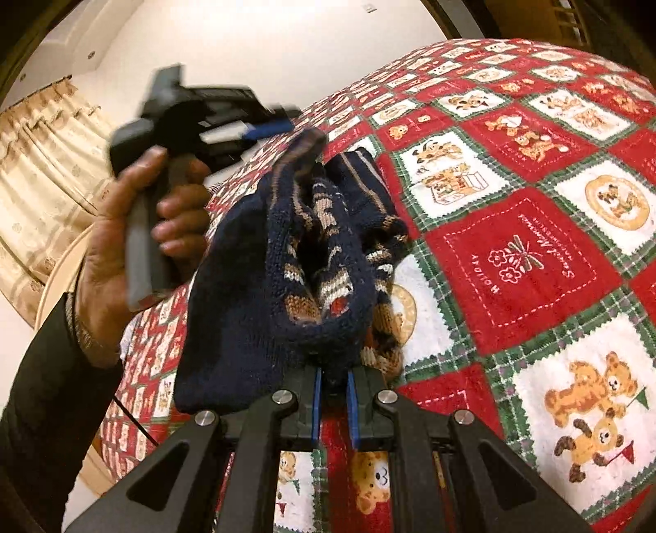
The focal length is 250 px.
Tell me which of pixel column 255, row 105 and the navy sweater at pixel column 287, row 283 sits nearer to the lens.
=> the navy sweater at pixel column 287, row 283
